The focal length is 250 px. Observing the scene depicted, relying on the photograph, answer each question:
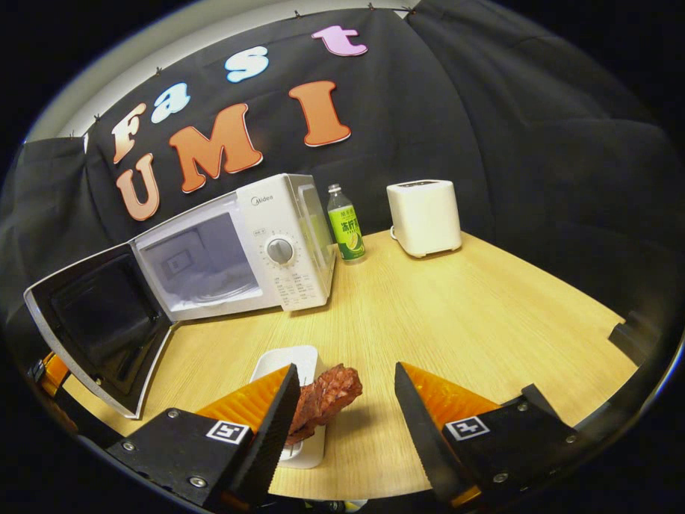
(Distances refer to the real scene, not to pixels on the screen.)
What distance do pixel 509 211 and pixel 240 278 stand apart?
2.844ft

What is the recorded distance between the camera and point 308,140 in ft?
2.27

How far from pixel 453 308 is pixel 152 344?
24.83 inches

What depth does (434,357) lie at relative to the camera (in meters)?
0.23

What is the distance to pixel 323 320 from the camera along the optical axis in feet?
1.22

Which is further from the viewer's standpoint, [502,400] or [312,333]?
[312,333]

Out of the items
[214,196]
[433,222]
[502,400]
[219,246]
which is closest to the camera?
[502,400]

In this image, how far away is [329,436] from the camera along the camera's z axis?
0.16 meters

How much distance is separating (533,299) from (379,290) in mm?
261

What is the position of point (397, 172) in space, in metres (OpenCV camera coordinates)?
(0.184, -0.320, 0.735)

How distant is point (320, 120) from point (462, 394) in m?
0.83

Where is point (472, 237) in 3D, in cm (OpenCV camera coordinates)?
(30.5, -5.4, 49.7)

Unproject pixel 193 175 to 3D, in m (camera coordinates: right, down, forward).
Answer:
(-0.567, -0.357, 0.723)

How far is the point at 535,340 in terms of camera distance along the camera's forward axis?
0.598 ft

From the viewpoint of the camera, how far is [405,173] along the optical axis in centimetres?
73.4

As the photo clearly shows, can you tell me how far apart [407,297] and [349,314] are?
96 mm

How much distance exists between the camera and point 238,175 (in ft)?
2.41

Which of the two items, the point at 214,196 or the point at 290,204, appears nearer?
the point at 290,204

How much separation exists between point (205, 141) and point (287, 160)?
0.34 m

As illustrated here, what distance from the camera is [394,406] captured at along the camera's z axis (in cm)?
18.0

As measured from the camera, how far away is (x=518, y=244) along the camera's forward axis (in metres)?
0.67

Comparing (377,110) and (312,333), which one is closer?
(312,333)

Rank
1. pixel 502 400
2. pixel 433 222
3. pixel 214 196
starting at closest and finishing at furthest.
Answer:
pixel 502 400
pixel 433 222
pixel 214 196
